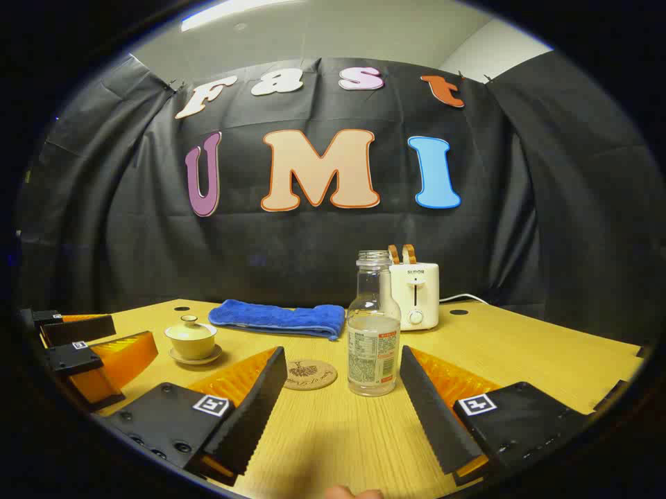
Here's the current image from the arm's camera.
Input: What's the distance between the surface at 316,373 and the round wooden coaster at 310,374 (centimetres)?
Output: A straight line from the surface at 316,373 to the round wooden coaster at 310,374 would be 1.0 cm long.
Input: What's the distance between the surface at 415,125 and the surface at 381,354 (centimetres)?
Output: A straight line from the surface at 415,125 to the surface at 381,354 would be 89.5 cm long.
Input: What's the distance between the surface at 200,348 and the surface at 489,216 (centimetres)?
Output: A straight line from the surface at 200,348 to the surface at 489,216 would be 97.8 cm long.
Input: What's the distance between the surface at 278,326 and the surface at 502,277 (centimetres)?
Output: A straight line from the surface at 278,326 to the surface at 502,277 would be 82.2 cm long.
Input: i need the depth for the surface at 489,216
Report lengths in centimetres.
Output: The surface at 489,216 lies at roughly 69.0 cm from the camera.
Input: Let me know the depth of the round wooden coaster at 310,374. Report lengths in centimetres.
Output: As far as I can tell, the round wooden coaster at 310,374 is 31.6 cm from the camera.
